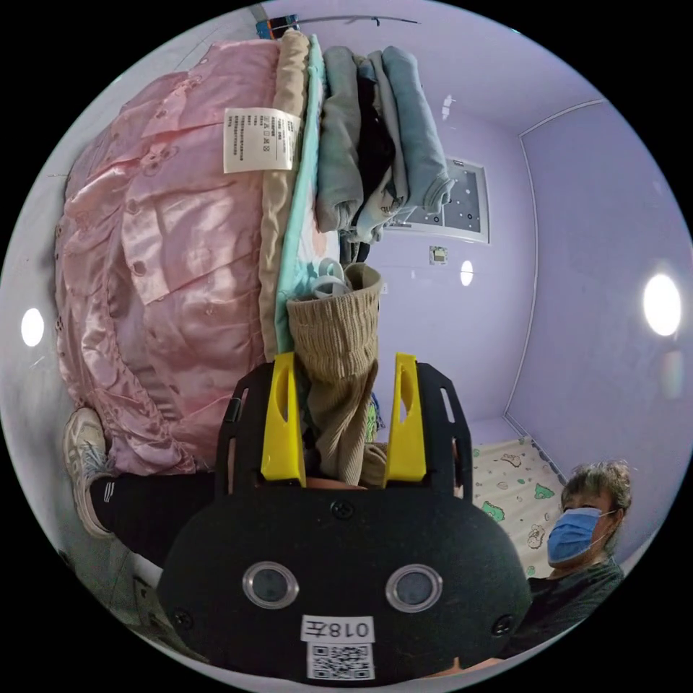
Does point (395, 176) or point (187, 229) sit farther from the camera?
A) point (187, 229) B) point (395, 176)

B) point (395, 176)

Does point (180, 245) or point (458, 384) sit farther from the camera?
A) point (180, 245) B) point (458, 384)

B) point (458, 384)

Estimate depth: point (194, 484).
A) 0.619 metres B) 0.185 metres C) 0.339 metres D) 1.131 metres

B) 0.185 metres

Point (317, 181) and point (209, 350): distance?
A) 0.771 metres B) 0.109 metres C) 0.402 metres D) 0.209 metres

D) 0.209 metres

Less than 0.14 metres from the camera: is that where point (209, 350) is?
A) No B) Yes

A) No

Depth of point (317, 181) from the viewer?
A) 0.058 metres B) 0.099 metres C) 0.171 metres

C) 0.171 metres

